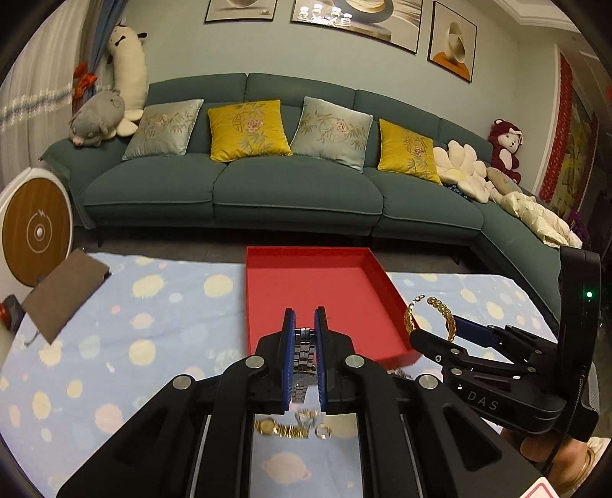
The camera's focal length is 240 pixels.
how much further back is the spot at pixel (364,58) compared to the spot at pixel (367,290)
It's 74.7 centimeters deeper.
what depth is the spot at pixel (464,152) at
Roughly 131.9 centimeters.
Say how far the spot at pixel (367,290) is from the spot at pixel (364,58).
~164.9 centimeters
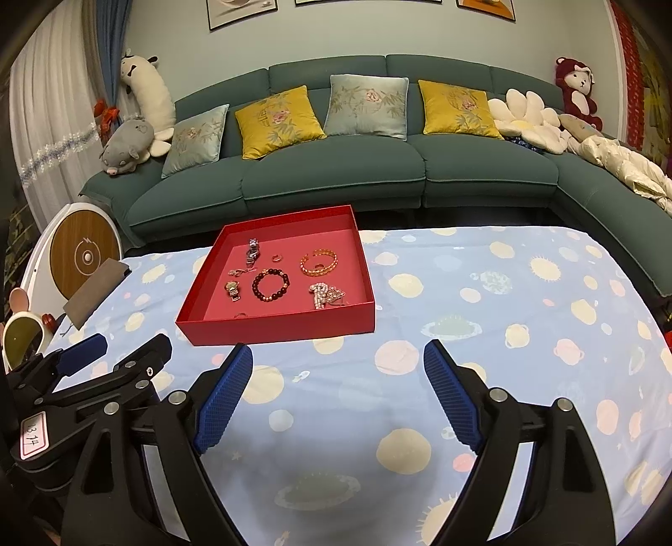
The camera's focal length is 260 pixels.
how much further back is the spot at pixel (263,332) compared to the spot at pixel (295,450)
It's 8.6 centimeters deeper.
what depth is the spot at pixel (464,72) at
Roughly 107.1 centimeters.
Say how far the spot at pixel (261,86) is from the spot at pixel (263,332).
~155.1 centimeters
